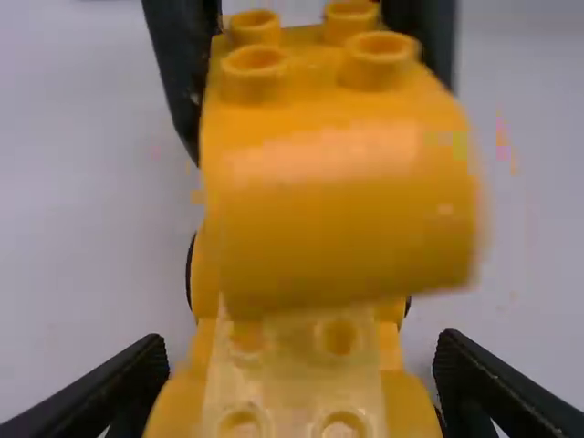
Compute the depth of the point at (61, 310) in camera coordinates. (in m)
0.112 m.
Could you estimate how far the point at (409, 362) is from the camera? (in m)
0.104 m.
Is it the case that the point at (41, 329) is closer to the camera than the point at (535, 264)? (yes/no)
Yes.
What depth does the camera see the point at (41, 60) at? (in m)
0.233 m.
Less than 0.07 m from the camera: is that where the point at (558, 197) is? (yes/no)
No.
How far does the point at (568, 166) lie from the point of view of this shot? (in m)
0.163 m.
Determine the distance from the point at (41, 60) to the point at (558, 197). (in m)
0.308 m.
